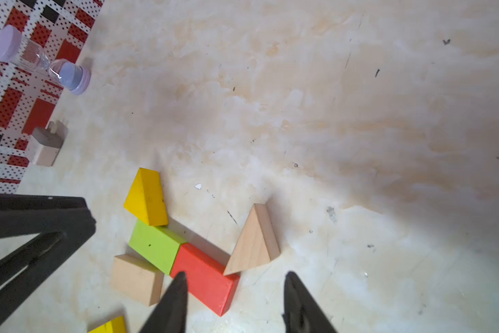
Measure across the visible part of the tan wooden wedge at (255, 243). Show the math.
Real size ≈ 3.5 cm
Edges: (239, 237), (279, 254)
Apparent size = √((279 − 239)² + (254 − 237)²) = 43 px
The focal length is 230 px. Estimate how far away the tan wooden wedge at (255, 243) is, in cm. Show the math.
Depth = focal length × real size ÷ apparent size = 230 × 3.5 ÷ 43 = 18.7 cm
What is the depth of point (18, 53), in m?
0.28
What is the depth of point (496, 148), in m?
0.15
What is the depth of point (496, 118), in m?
0.15
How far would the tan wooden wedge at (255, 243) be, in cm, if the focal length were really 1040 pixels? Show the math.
Depth = focal length × real size ÷ apparent size = 1040 × 3.5 ÷ 43 = 84.7 cm
